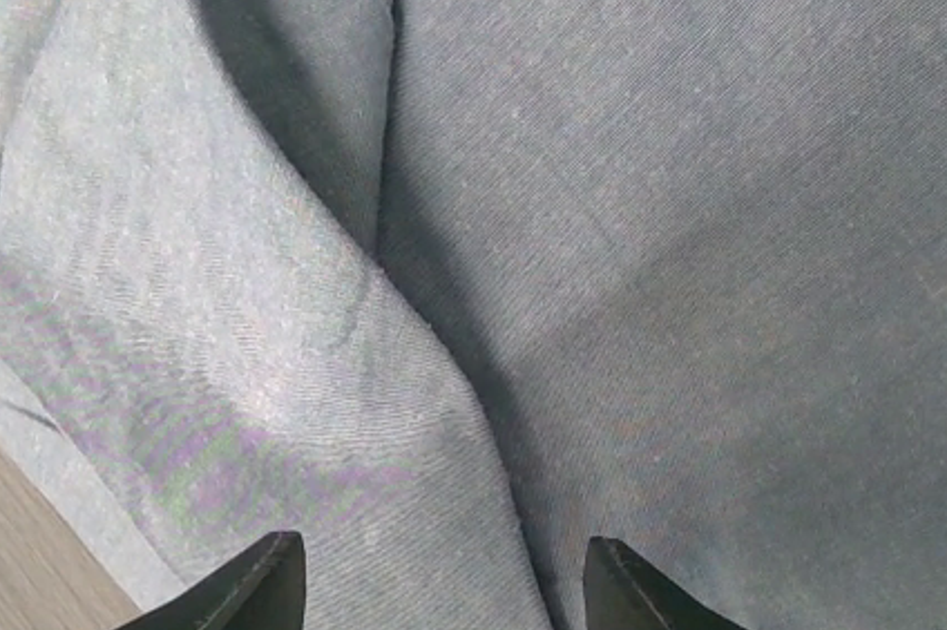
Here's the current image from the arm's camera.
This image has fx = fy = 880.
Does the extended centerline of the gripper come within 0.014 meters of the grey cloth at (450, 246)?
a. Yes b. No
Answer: b. No
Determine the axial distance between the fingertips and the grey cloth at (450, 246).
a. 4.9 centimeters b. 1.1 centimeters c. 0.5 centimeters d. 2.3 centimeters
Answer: a. 4.9 centimeters
